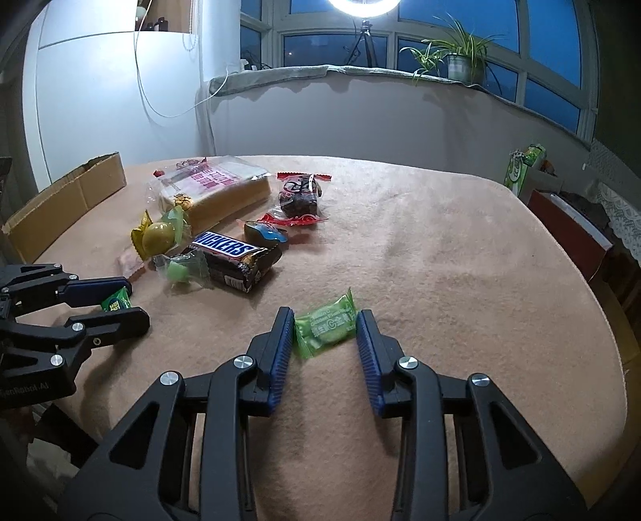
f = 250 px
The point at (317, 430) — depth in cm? approximately 8.4 cm
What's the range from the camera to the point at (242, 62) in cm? approximately 83.4 cm
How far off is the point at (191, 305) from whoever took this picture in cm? approximately 13.5 cm
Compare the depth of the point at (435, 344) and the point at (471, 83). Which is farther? the point at (471, 83)
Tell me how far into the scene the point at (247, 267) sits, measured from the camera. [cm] approximately 13.8 cm
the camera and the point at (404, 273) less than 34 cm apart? yes
